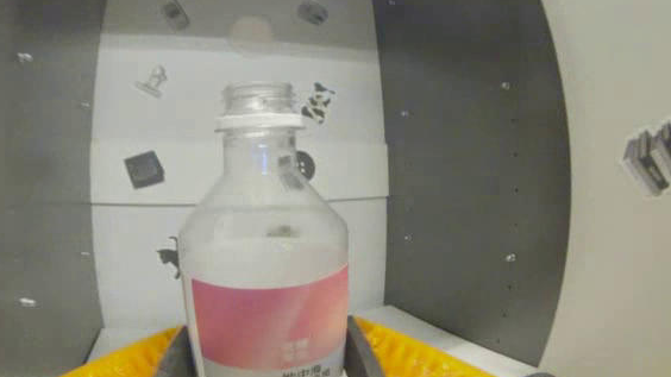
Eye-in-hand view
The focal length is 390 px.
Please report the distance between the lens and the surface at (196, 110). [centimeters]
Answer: 39.7 cm
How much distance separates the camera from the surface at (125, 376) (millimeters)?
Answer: 95 mm
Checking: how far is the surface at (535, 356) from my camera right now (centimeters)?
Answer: 27.1 cm
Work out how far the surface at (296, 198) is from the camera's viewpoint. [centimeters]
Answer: 11.7 cm
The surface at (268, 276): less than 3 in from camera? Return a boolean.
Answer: False
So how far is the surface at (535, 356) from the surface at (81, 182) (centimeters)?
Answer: 46.5 cm
